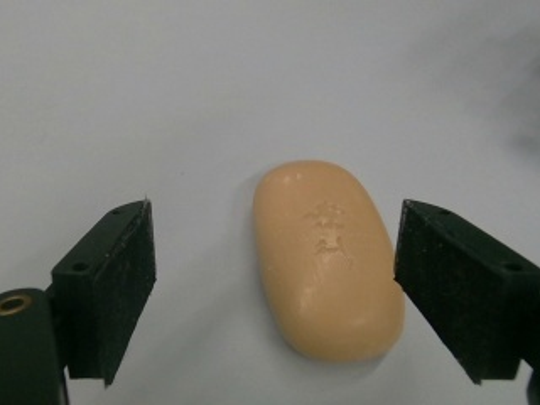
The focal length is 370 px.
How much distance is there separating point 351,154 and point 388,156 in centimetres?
2.2

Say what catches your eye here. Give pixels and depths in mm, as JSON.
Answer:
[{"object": "soap", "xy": [326, 257], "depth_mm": 147}]

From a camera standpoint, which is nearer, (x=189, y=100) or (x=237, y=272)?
(x=237, y=272)

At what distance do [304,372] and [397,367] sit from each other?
0.124 ft

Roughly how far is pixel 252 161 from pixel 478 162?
5.13 inches

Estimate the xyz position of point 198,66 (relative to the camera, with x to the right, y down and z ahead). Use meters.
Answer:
(-0.048, -0.089, 0.238)

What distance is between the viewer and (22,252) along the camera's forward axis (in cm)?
15.5

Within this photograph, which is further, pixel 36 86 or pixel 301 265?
pixel 36 86

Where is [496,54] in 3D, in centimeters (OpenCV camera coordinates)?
(16.6, -10.8, 28.3)

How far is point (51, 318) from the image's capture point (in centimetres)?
6.1

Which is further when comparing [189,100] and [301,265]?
[189,100]

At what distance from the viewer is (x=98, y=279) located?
65 millimetres

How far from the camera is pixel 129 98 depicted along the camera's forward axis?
0.703 ft

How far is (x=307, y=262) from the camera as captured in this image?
145 millimetres

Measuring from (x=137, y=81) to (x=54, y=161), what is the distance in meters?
0.07

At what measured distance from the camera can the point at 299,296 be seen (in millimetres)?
140

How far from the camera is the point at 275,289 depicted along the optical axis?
5.67 inches

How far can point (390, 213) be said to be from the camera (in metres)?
0.19
